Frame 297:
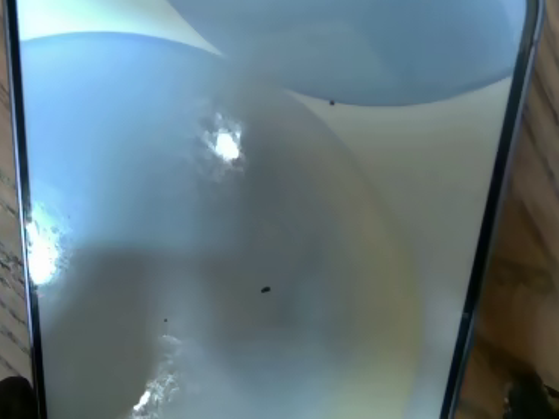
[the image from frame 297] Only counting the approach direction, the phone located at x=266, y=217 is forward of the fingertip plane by 9 mm.
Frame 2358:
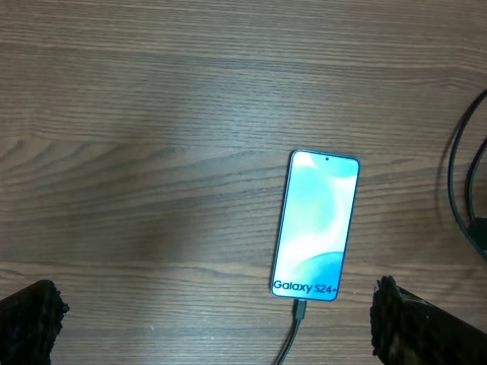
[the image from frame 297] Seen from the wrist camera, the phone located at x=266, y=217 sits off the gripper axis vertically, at 36 mm up.
